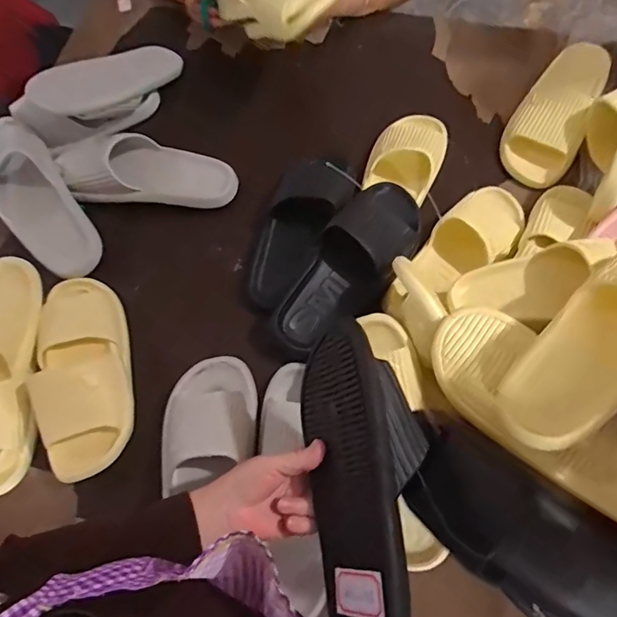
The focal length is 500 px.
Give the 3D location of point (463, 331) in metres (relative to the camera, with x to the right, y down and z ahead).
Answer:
(0.162, 0.024, 0.519)

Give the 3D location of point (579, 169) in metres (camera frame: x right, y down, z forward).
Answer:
(0.412, -0.212, 0.754)

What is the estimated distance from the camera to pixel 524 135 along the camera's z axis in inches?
29.50

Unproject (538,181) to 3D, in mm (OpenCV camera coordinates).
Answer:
(336, -186, 725)

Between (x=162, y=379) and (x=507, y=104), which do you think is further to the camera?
(x=507, y=104)

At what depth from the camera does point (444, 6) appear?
1987mm

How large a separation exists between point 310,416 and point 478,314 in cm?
20.7

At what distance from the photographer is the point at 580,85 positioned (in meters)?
0.77

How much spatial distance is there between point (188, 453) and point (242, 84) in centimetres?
62.5

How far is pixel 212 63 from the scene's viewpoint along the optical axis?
0.84 m

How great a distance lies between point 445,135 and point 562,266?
1.052 feet

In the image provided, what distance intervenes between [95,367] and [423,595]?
45.6 centimetres

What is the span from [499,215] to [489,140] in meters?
0.17

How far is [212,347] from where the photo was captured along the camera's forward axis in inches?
26.20

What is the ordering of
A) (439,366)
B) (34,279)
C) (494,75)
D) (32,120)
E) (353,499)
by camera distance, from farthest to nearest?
(494,75)
(32,120)
(34,279)
(439,366)
(353,499)

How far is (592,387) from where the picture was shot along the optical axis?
423 millimetres

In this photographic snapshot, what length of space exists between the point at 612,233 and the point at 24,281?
758 mm

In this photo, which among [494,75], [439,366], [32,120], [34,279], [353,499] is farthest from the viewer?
[494,75]

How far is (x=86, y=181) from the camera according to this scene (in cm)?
73.1

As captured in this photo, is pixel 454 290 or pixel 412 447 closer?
pixel 412 447

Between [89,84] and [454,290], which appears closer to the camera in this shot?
[454,290]

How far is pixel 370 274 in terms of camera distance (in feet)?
2.04

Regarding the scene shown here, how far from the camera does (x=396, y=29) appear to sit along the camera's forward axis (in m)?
0.94
